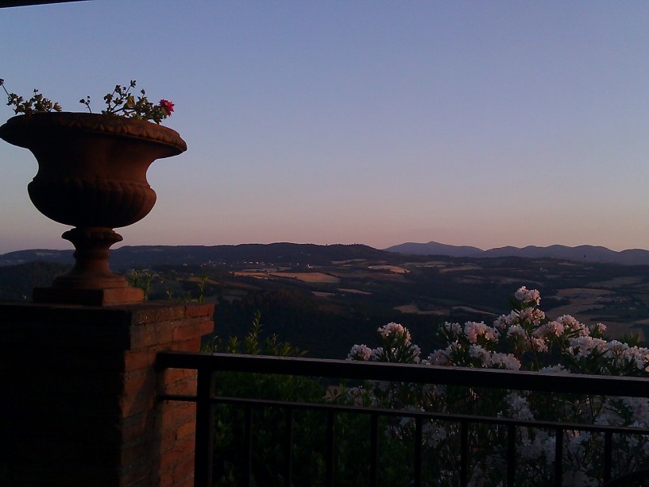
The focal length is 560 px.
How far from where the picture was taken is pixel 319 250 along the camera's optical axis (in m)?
10.7

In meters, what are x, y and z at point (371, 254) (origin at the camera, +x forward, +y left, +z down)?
(10.42, -0.86, 0.21)

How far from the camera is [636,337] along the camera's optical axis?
399cm

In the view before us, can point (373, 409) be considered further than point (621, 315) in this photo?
No

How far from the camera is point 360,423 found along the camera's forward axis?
343 centimetres

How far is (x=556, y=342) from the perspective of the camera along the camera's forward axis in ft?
14.0

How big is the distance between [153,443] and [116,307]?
0.57 metres

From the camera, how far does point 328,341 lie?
5.23m

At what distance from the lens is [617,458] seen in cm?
356

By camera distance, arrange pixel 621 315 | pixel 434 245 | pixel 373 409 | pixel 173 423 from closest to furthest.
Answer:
1. pixel 373 409
2. pixel 173 423
3. pixel 621 315
4. pixel 434 245

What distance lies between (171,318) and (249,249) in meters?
8.29

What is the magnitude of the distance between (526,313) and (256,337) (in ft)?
6.73

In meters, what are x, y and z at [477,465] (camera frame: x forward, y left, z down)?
(3.72, -1.00, 1.45)

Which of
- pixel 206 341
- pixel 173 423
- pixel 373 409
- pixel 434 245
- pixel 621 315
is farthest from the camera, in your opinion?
pixel 434 245

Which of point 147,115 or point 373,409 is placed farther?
point 147,115

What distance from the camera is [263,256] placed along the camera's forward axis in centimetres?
1005

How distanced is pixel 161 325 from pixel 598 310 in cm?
427

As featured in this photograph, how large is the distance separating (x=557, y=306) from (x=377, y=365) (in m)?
3.55

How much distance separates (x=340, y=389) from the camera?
3624mm

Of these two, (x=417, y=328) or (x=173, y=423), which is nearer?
(x=173, y=423)

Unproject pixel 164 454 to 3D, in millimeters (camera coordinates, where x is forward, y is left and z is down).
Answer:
(2224, 636, 837)

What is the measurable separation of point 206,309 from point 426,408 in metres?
2.10

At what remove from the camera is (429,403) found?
3948 millimetres
